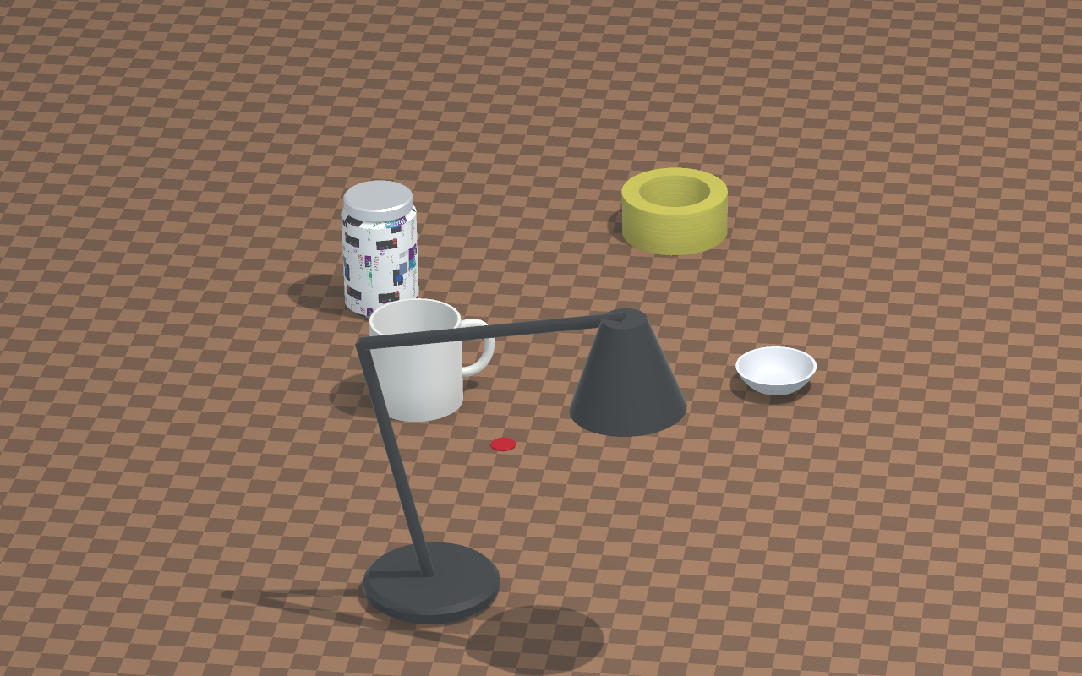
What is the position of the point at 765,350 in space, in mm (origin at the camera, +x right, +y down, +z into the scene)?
(226, 12, 4516)

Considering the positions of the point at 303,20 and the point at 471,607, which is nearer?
the point at 471,607

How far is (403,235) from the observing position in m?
4.593

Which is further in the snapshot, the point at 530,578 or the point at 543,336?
the point at 543,336

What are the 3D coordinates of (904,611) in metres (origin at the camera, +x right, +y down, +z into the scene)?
(0.334, 0.251, 4.116)

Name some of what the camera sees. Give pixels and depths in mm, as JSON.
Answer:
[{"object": "mug", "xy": [425, 367], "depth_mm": 4416}, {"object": "coin", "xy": [503, 444], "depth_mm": 4397}]

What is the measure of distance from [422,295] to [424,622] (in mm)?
652

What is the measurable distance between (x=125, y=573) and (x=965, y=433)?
2.759 feet

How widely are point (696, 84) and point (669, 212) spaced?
425 mm

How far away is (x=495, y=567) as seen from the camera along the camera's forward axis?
4169mm

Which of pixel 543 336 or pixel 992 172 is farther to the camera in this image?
pixel 992 172

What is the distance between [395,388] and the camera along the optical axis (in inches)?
174.46

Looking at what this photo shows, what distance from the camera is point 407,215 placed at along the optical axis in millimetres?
4597

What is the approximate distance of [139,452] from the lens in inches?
173.19

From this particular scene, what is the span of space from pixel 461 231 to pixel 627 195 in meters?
0.185

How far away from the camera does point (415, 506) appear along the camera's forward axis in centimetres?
429.8

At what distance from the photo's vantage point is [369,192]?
460.9 cm

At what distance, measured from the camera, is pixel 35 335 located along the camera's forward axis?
4.617m
